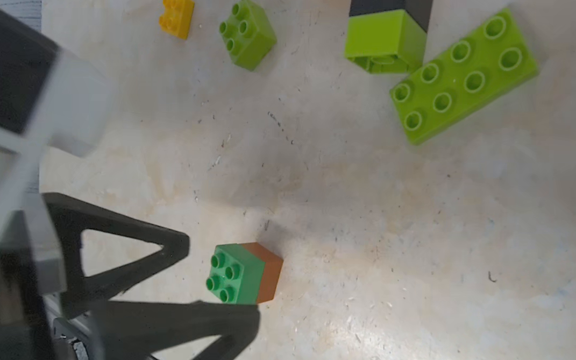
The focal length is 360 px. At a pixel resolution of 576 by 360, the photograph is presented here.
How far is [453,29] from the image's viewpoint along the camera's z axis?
18.9 cm

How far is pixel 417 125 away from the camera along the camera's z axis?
0.605ft

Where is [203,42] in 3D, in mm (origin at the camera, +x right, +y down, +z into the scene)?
(-73, -111, 333)

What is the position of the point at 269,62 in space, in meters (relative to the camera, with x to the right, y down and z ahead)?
(-0.013, -0.080, 0.278)

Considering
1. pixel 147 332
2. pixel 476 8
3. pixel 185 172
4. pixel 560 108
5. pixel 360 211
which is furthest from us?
pixel 185 172

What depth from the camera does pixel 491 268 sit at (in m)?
0.17

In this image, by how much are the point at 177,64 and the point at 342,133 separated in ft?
0.67

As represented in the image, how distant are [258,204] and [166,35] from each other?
0.20 metres

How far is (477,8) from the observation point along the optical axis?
182 millimetres

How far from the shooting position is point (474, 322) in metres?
0.17

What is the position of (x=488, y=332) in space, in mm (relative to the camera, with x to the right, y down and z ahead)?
(99, 70, 167)

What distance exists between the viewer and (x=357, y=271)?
0.22m

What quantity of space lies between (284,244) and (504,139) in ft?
0.50

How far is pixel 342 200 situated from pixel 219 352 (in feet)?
0.37

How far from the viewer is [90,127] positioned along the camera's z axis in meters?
0.13

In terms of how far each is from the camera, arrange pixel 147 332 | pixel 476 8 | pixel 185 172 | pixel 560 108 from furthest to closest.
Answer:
pixel 185 172, pixel 476 8, pixel 560 108, pixel 147 332

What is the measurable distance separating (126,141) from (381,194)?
32.0cm

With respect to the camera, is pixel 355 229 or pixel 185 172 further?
pixel 185 172

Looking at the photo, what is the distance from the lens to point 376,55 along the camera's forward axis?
0.611 feet

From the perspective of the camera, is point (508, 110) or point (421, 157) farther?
point (421, 157)

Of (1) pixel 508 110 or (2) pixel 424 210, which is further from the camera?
(2) pixel 424 210

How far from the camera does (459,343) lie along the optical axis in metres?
0.18

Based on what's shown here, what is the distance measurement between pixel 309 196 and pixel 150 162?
211 millimetres
